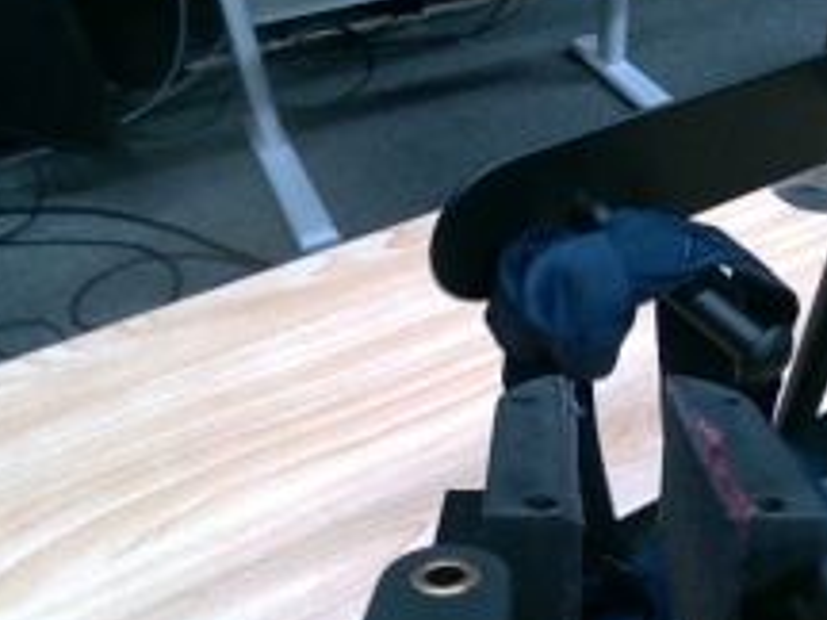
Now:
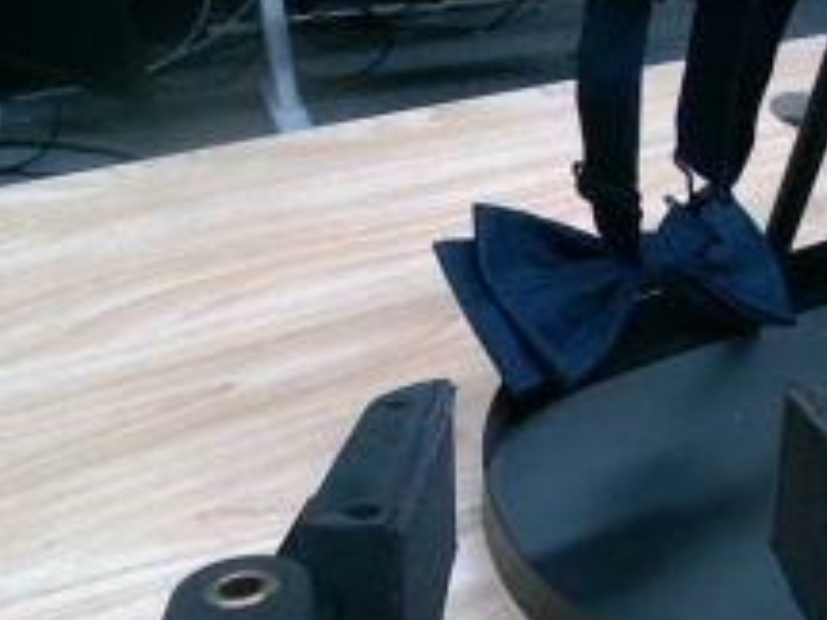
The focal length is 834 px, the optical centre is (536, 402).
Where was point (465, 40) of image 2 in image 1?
[449, 50]
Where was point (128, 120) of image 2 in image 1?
[112, 175]
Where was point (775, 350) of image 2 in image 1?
hidden
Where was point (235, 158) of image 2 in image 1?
[169, 326]
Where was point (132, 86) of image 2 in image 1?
[110, 143]
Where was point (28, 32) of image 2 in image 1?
[1, 98]
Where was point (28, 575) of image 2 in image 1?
out of view
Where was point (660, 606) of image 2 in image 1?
out of view
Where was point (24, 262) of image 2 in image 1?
out of view
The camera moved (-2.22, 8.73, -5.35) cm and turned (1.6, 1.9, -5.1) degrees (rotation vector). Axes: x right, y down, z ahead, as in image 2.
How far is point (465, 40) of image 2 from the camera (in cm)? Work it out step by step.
In image 1: (449, 50)
Lens distortion: small
Corrected for the turn = (449, 50) rotated by (-1.6, -1.9, 5.1) degrees = (453, 68)
Disparity in y = 68 − 40 = 28 px
Pixels from centre = 68 − 402 = -334 px
Depth = (focal length × move down − pixels from centre × move ahead) / disparity = (834 × 8.73 − (-334) × (-5.35)) / 28 = (7280.82 − 1786.9) / 28 = 5493.92 / 28 = 196.2 cm
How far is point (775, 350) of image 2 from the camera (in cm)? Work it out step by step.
In image 1: hidden, so can't triangulate
Depth ≈ 35.8 cm
